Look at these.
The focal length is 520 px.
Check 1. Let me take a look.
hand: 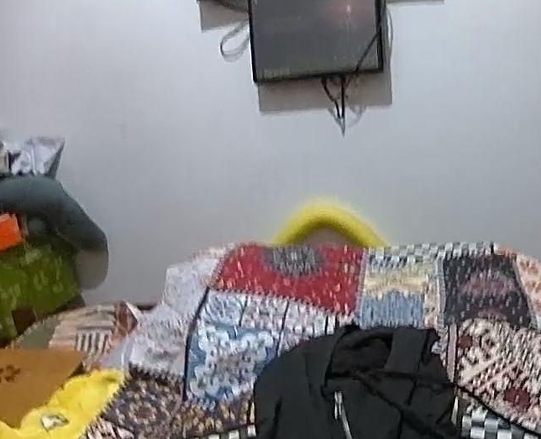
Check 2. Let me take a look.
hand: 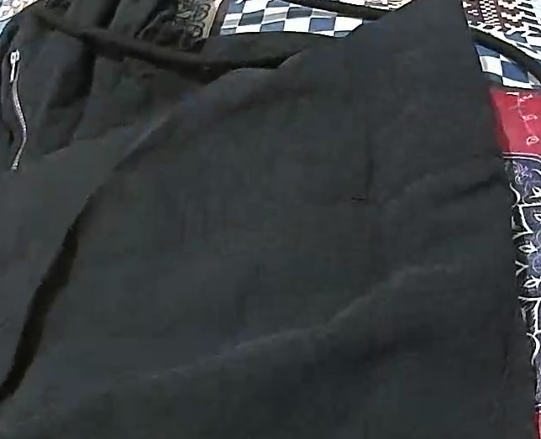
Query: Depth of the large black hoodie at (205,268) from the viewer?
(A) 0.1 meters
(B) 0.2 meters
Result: (B)
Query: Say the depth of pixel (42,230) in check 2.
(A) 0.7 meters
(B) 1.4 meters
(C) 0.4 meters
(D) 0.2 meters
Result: (D)
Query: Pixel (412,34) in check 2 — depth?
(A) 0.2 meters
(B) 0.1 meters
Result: (A)
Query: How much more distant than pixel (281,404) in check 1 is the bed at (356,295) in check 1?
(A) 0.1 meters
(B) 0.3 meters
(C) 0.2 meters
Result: (B)
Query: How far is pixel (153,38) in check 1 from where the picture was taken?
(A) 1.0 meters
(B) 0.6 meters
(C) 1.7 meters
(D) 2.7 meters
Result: (C)
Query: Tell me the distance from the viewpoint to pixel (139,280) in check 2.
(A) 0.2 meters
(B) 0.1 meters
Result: (A)
